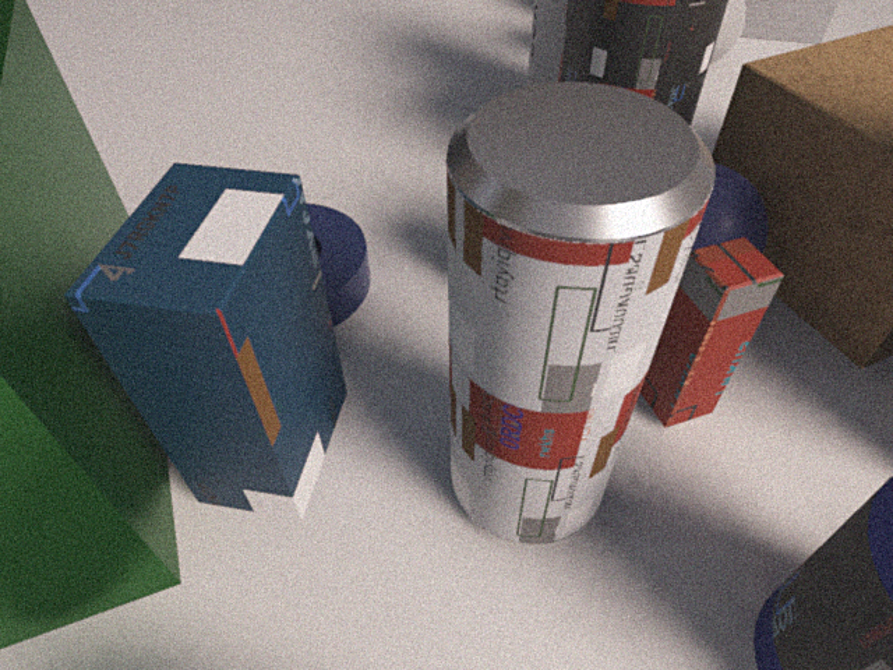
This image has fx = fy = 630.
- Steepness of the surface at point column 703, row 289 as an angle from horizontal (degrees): 90°
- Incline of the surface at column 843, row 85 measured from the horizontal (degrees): 0°
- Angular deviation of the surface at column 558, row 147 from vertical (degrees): 90°
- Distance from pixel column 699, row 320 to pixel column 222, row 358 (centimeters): 14.1 centimeters
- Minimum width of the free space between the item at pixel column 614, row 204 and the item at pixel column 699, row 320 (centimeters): 3.0 centimeters
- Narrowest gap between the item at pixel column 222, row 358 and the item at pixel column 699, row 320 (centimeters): 11.4 centimeters
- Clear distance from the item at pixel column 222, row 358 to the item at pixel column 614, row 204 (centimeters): 4.6 centimeters
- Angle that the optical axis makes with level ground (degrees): 48°
